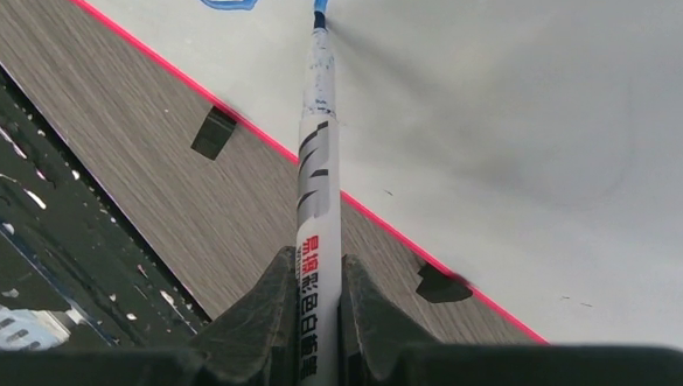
How far does the camera sit from pixel column 490, row 27?
A. 0.238 metres B. 0.119 metres

B. 0.119 metres

Check whether the distance from the camera to pixel column 236, row 240 exceeds 0.16 metres.
A. No B. Yes

B. Yes

Which object has the greater depth, pixel column 133, row 329 or pixel column 523, row 62?
A. pixel column 523, row 62 B. pixel column 133, row 329

B. pixel column 133, row 329

What distance separates pixel column 133, row 329 from pixel column 236, row 240?
A. 0.049 metres B. 0.095 metres

B. 0.095 metres

From the camera's point of view, is pixel column 530, row 218 more than 0.08 metres away?
A. No B. Yes

B. Yes

